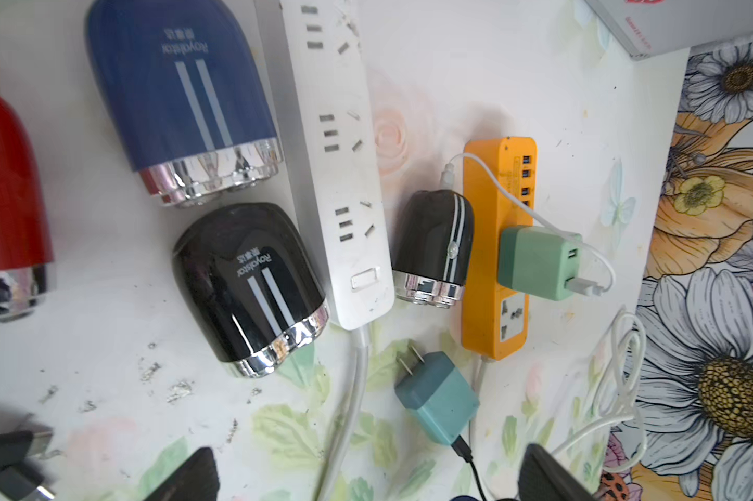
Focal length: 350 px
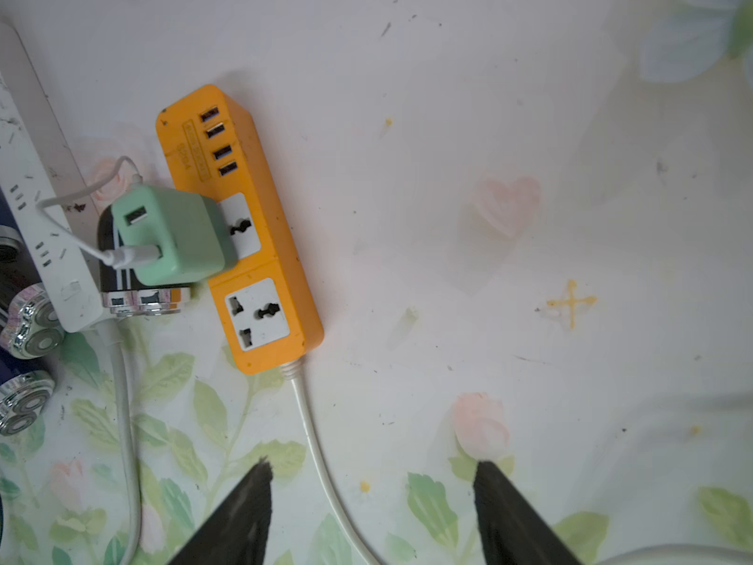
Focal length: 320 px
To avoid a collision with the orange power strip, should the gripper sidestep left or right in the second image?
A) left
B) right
B
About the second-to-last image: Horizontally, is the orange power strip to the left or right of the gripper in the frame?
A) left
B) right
B
